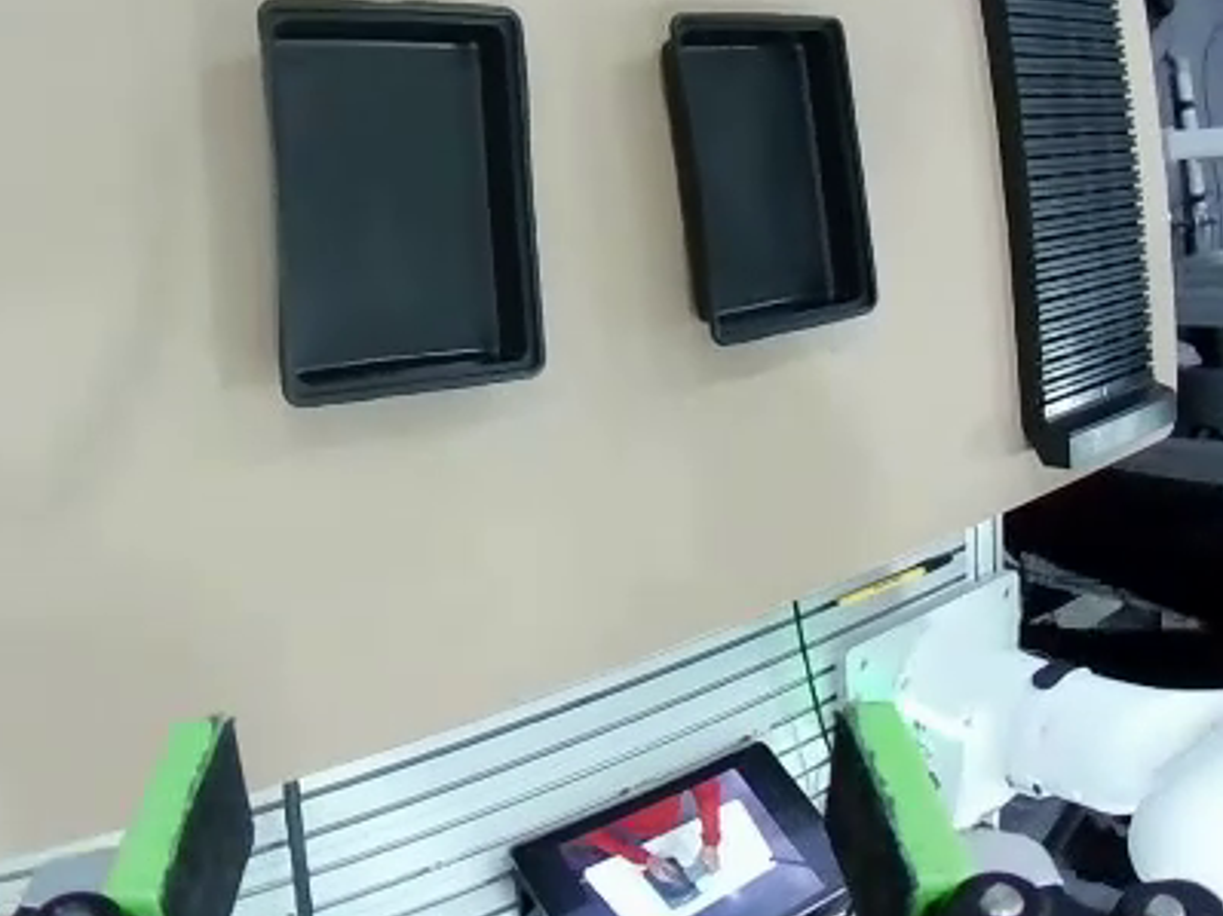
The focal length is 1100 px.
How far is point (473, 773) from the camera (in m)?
0.762
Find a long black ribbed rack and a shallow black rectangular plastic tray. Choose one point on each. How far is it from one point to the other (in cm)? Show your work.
Long black ribbed rack: pixel (1092, 396), depth ≈ 82.9 cm
Shallow black rectangular plastic tray: pixel (396, 102), depth ≈ 54.4 cm
Gap across the image ≈ 54.9 cm
Depth gap = 82.9 − 54.4 = 28.5 cm
Total distance = √(gap across the image² + depth gap²) = √(54.9² + 28.5²) = 61.9 cm
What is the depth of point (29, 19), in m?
0.451
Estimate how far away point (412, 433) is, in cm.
56.5
